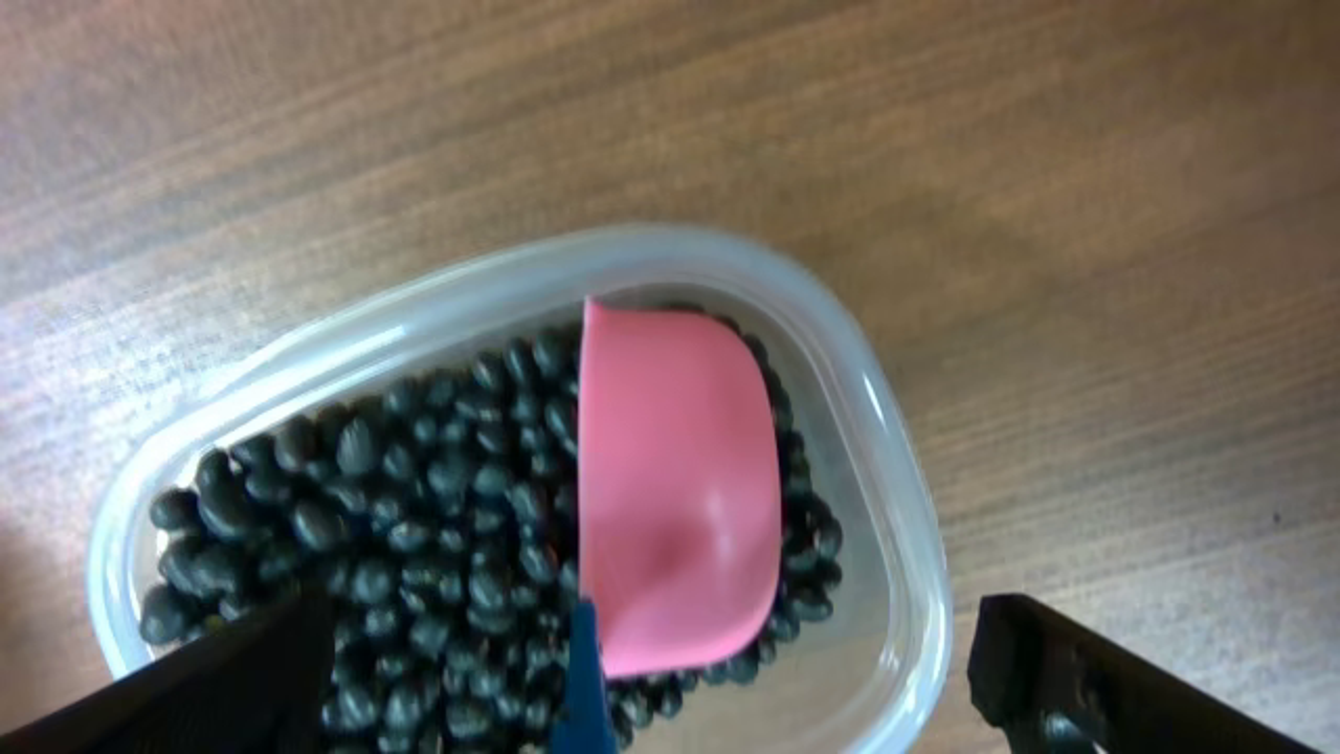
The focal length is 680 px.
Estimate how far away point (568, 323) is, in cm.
14.7
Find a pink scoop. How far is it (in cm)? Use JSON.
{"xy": [677, 457], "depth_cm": 12.2}
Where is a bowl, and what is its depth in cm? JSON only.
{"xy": [844, 698], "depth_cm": 20.3}
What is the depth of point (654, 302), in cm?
12.9
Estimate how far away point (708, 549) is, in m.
0.123
